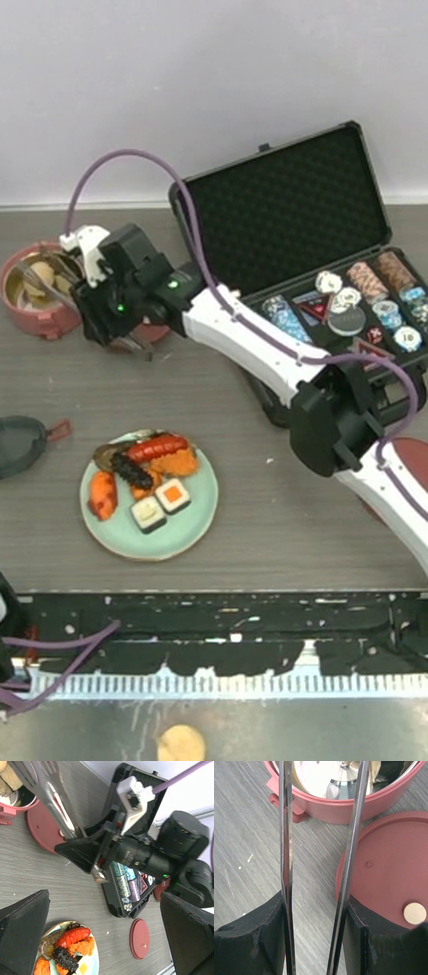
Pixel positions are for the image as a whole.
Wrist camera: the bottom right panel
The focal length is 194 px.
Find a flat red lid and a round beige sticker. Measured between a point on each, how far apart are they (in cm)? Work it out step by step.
Flat red lid: at (421, 859), depth ≈ 19.1 cm
Round beige sticker: at (415, 913), depth ≈ 18.7 cm
Offset in the image plane ≈ 5.3 cm
Depth offset = 19.1 − 18.7 = 0.4 cm
Distance = √(offset in the image plane² + depth offset²) = √(5.3² + 0.4²) = 5.3 cm
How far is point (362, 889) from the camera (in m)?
0.201
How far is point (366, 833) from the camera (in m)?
0.195
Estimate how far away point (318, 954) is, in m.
0.214
